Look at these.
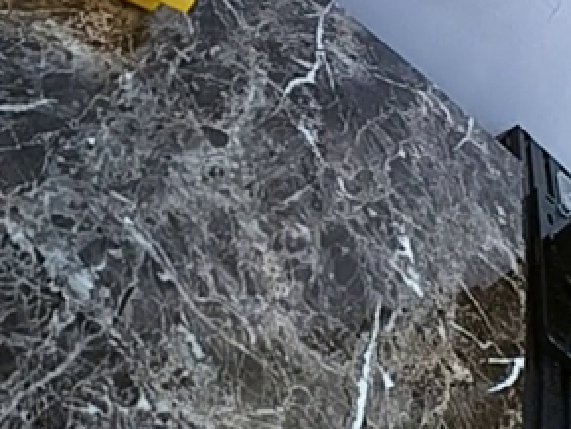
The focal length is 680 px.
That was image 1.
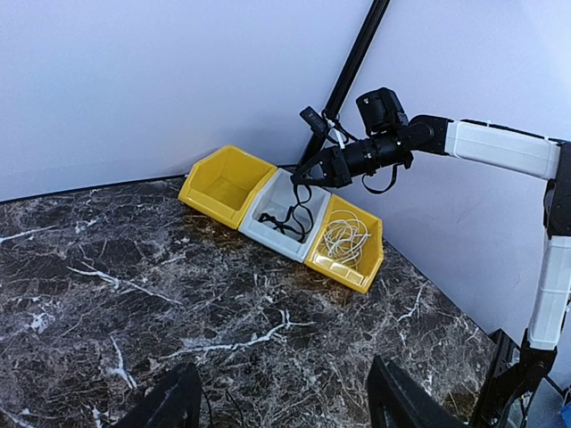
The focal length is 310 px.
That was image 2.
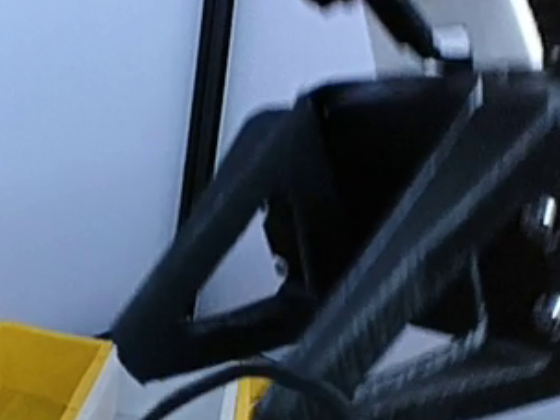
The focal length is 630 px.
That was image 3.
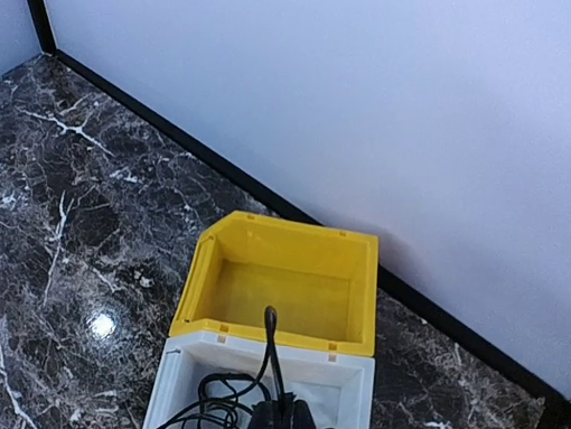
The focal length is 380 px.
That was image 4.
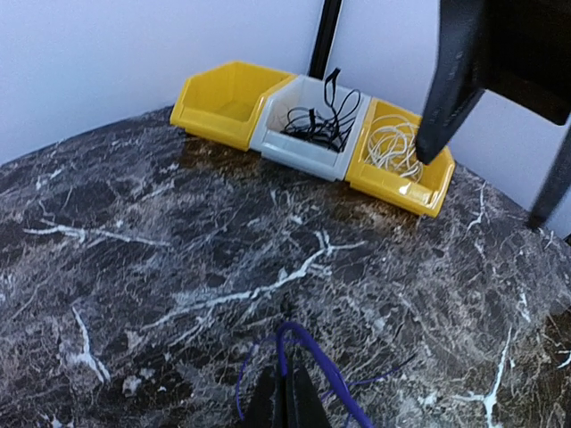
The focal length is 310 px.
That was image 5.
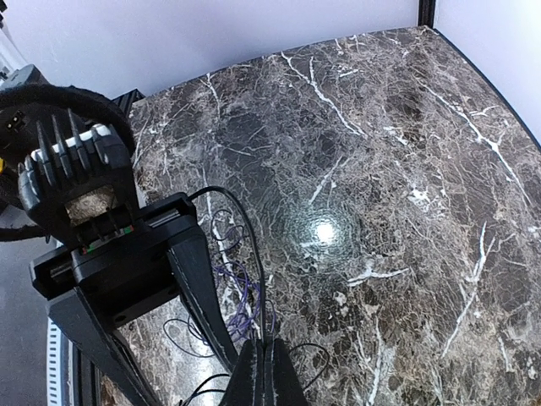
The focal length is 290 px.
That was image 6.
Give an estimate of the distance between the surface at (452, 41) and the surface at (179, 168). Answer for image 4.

37.6 centimetres

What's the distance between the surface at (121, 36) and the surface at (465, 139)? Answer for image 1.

32.9 centimetres

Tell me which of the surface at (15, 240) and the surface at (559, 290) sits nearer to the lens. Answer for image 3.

The surface at (559, 290)

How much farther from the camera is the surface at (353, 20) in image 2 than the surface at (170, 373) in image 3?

52.2 centimetres

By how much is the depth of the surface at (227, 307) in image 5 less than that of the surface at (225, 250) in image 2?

26.1 centimetres

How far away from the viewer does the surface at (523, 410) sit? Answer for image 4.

33.1 centimetres

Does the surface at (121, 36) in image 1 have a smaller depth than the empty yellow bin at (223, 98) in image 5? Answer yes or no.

Yes

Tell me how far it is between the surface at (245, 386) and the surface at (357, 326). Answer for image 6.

24.8 centimetres

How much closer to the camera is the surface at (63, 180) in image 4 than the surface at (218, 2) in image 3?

31.8 centimetres

